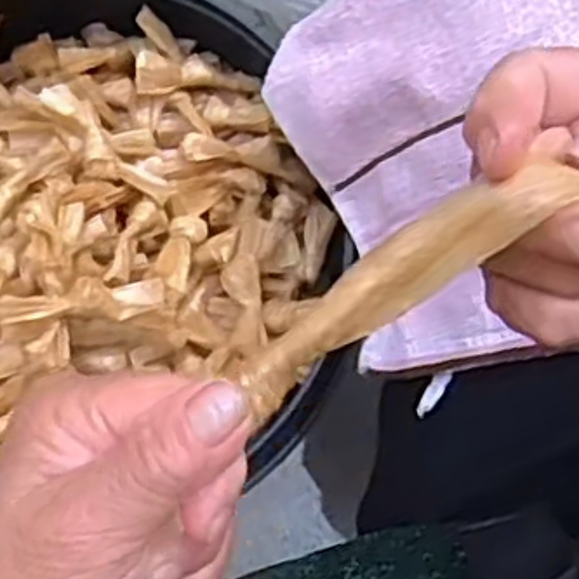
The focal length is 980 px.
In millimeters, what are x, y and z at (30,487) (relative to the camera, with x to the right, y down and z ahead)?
(-65, 49, 253)

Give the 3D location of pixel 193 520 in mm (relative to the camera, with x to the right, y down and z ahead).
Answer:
(-24, 58, 256)

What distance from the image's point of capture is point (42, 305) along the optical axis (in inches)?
18.56

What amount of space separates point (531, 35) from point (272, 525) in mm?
530

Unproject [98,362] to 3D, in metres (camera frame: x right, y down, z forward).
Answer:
(-0.097, 0.036, 0.503)

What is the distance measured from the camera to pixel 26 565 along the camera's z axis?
0.241m

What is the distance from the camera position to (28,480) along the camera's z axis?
0.254 meters

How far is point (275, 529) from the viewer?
0.827 m

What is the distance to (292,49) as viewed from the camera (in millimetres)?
478

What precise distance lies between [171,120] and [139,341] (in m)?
0.135

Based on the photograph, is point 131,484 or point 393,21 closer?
point 131,484

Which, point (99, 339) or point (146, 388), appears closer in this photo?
point (146, 388)

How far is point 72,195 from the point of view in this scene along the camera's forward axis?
0.500 m

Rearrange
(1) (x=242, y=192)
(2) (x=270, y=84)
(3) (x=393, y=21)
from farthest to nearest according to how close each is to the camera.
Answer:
(1) (x=242, y=192)
(2) (x=270, y=84)
(3) (x=393, y=21)

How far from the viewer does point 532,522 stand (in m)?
0.345

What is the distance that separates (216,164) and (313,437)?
0.370 meters

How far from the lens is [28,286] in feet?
1.630

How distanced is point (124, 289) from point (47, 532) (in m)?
0.263

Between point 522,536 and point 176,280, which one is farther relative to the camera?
point 176,280

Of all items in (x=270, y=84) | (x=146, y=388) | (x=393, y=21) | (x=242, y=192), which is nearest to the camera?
(x=146, y=388)

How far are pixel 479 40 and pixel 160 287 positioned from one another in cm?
20.0

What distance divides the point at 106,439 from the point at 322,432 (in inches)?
23.38

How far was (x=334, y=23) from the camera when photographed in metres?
0.461
